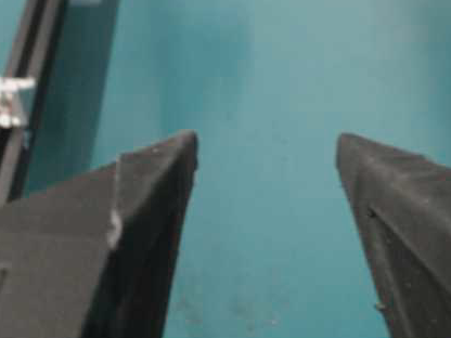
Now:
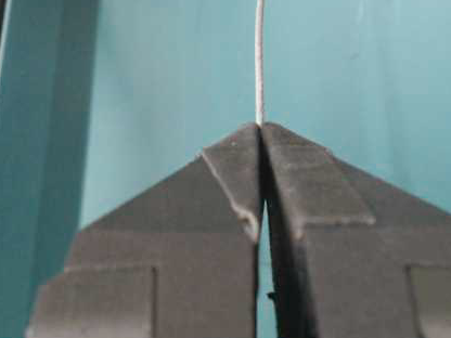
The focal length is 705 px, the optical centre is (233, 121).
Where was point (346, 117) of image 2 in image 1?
[254, 232]
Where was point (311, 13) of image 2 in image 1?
[235, 166]
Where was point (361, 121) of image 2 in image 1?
[264, 236]
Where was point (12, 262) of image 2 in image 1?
hidden
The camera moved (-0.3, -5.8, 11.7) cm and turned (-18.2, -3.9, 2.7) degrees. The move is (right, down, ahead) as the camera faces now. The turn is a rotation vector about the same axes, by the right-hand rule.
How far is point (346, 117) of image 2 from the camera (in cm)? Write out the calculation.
In image 1: (254, 232)
Lens distortion: small
Corrected for the turn = (254, 232) rotated by (18.2, 3.9, -2.7) degrees = (303, 4)
Parallax in y = 4 - 117 = -113 px
Pixels from centre = 4 - 121 = -117 px
Depth = (focal length · move down - pixels from centre · move ahead) / parallax = (705 · (-5.8) - (-117) · 11.7) / (-113) = (-4089 - (-1368.9)) / (-113) = -2720.1 / (-113) = 24.1 cm
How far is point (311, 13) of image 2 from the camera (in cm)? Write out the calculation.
In image 1: (235, 166)
Lens distortion: small
Corrected for the turn = (235, 166) rotated by (18.2, 3.9, -2.7) degrees = (281, -63)
Parallax in y = -63 - 13 = -76 px
Pixels from centre = -63 - 121 = -184 px
Depth = (focal length · move down - pixels from centre · move ahead) / parallax = (705 · (-5.8) - (-184) · 11.7) / (-76) = (-4089 - (-2152.8)) / (-76) = -1936.2 / (-76) = 25.5 cm
